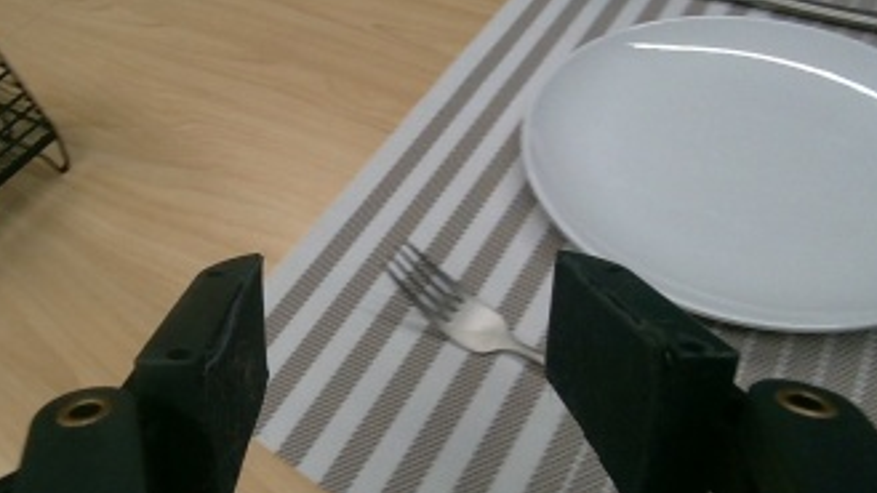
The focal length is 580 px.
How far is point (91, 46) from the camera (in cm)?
43.1
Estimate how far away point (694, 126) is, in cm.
30.1
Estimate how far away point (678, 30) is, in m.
0.33
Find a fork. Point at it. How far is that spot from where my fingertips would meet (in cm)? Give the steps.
Where the fingertips would meet: pixel (407, 289), depth ≈ 11.2 cm
Fork: pixel (457, 307), depth ≈ 25.9 cm
Ahead = object depth − fingertip depth = 25.9 − 11.2 = 14.7 cm
Right of the fingertips ≈ 3.4 cm
Down from the fingertips ≈ 1.7 cm
Straight-line distance = √(ahead² + right² + down²) = √(14.7² + 3.4² + 1.7²) = 15.2 cm
